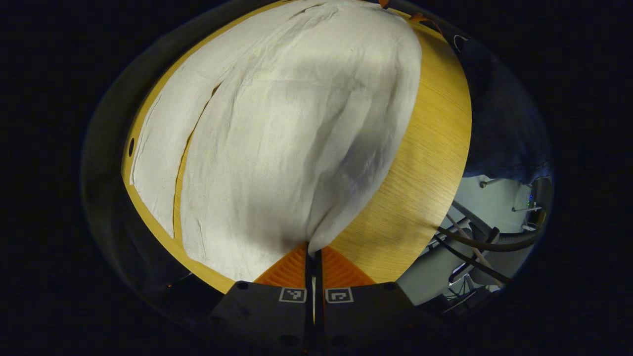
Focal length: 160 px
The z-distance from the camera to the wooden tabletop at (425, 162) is 11 centimeters.
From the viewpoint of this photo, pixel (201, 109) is 13 centimeters away.
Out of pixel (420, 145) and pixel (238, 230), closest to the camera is pixel (420, 145).
